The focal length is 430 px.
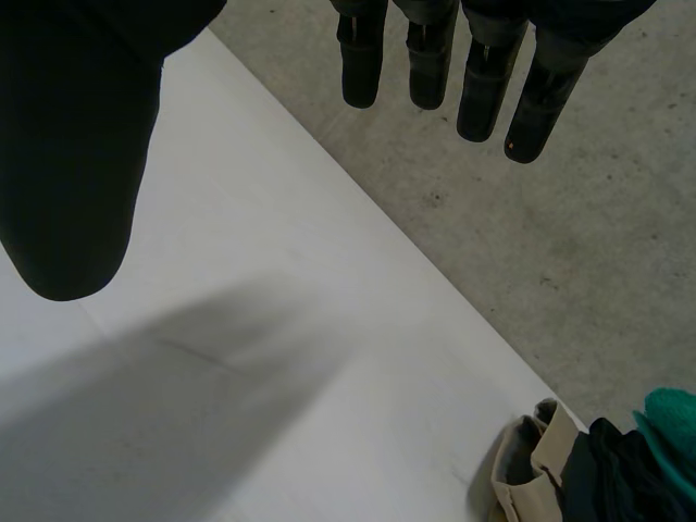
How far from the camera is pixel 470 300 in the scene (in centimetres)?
67.7

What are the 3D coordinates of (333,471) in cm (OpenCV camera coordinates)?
(-0.6, 11.8, 23.5)

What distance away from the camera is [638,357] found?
60.0cm

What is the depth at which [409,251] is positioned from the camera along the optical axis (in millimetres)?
640

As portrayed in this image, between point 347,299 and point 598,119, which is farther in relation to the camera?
point 598,119

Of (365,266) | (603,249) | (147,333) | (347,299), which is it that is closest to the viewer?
(147,333)

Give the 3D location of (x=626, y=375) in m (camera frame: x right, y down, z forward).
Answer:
(0.406, 0.170, 0.610)

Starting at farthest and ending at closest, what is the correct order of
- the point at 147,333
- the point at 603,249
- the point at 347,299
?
the point at 603,249
the point at 347,299
the point at 147,333

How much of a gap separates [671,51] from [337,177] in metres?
0.46

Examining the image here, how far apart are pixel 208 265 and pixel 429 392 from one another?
0.706ft

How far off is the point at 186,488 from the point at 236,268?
0.16 m

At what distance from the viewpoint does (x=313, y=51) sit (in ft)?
2.32

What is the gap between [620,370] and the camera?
0.61 meters

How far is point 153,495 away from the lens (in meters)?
0.17

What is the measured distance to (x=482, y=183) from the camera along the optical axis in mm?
641

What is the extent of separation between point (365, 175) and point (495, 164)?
202 mm

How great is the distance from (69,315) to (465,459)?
29.3 cm

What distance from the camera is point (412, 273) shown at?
22.51 inches

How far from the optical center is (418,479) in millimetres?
279

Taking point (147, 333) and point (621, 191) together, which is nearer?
point (147, 333)

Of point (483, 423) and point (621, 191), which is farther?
point (621, 191)

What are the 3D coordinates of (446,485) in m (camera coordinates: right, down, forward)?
(0.071, 0.158, 0.294)

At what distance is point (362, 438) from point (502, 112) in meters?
0.52
